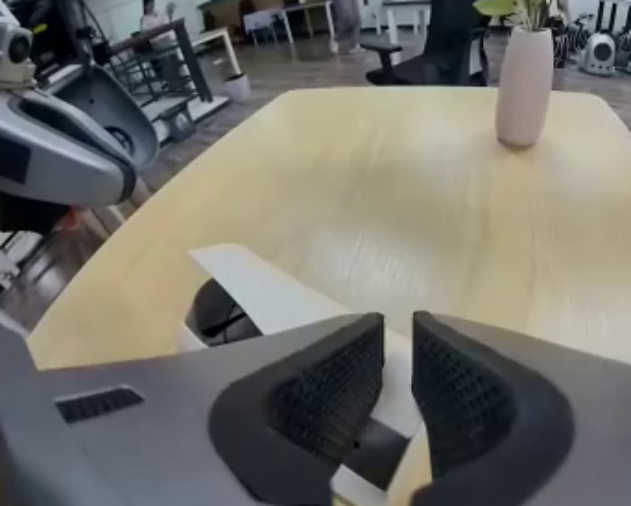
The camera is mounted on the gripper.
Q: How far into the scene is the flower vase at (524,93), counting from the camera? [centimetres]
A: I'd estimate 19.1 cm.
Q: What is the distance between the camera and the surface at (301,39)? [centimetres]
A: Close to 477.8 cm.
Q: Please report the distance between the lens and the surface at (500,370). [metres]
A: It's 0.065 m away.
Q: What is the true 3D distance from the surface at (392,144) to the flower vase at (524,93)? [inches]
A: It's about 6.6 in.
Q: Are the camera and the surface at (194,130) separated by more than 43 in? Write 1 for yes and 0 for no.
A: 1
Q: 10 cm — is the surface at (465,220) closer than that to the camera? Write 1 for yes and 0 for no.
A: 0
